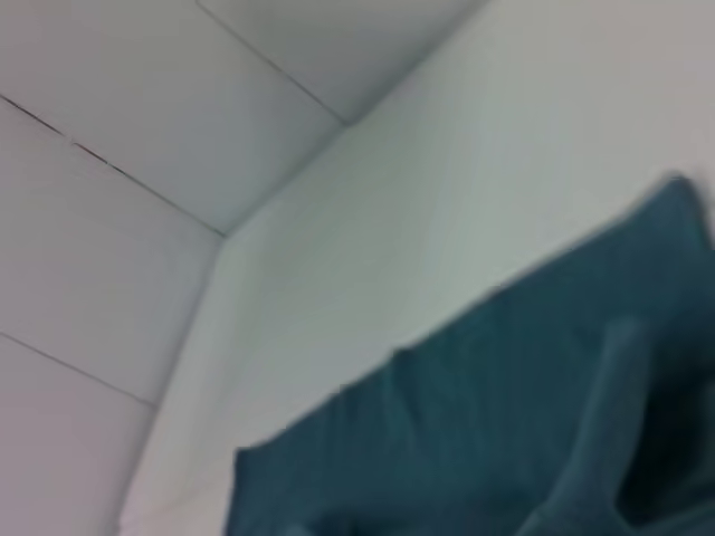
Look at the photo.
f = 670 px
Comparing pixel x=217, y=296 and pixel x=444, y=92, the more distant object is pixel x=217, y=296.
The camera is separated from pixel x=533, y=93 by 681 mm.
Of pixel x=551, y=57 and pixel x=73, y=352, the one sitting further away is pixel x=73, y=352.
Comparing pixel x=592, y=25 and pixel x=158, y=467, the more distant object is pixel x=158, y=467.
